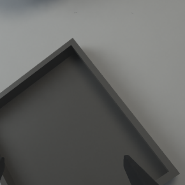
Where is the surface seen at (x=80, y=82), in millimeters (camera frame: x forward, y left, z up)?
(222, 10, 9)

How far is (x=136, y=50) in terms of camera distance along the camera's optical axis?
0.735ft

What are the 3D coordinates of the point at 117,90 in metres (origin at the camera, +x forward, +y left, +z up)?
(0.217, -0.019, 0.002)

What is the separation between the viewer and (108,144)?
0.202 m

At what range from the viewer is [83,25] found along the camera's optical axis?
24.2 cm

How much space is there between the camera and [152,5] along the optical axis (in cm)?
23.4

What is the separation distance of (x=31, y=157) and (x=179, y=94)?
4.91 inches

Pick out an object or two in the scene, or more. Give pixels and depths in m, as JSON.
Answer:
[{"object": "tray", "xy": [65, 149], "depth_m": 0.207}]

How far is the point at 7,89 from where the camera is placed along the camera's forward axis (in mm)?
220

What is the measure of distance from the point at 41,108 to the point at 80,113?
0.113 feet

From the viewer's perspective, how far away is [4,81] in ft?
0.793

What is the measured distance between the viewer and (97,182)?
19.4 centimetres

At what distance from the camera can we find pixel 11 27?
0.849 feet
